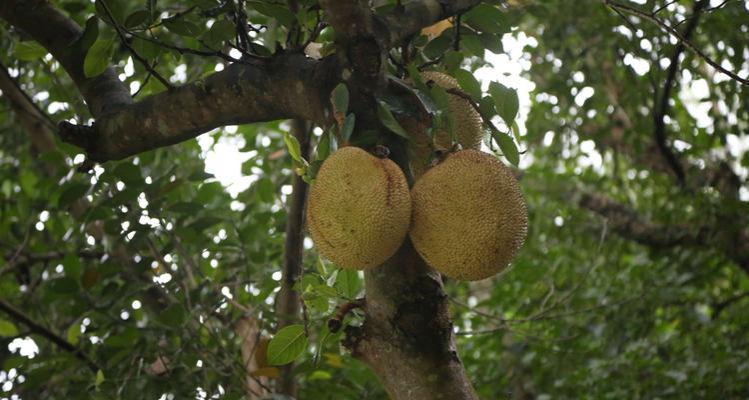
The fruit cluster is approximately 0.49 m in width.
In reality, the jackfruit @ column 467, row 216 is 0.26 m wide.
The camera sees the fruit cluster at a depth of 2.80 m.
